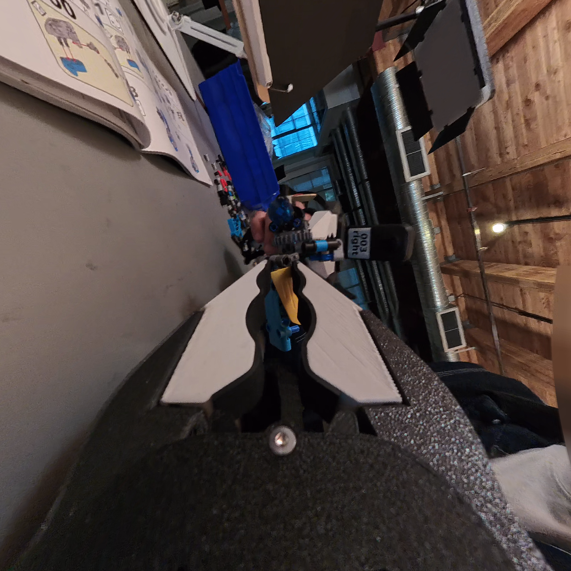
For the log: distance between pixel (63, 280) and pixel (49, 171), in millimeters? 50 mm
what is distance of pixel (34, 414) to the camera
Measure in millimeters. 74 mm
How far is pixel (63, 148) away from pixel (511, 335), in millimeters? 4793 mm
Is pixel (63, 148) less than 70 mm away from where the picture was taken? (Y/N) N
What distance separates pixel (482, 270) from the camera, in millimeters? 2820 mm
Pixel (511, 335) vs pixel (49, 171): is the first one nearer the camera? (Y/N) N
